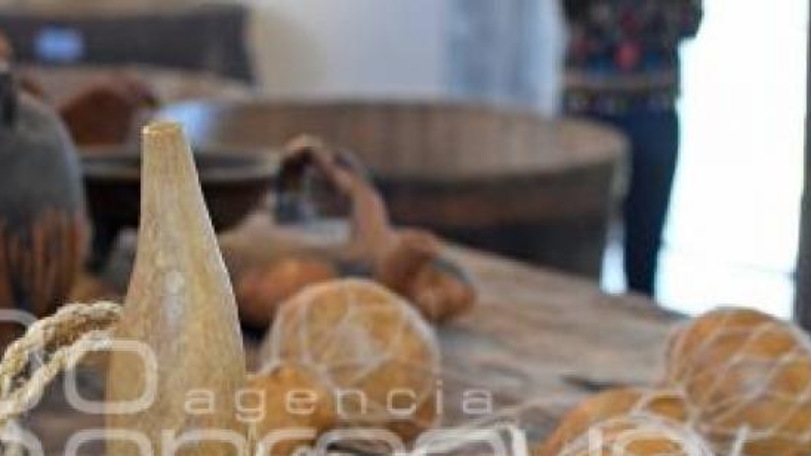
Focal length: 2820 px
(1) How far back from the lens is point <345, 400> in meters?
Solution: 1.85 meters
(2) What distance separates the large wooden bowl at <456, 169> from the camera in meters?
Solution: 3.06 meters
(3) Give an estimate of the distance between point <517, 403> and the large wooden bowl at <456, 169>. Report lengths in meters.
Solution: 1.07 meters
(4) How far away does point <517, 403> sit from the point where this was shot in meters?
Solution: 2.02 meters
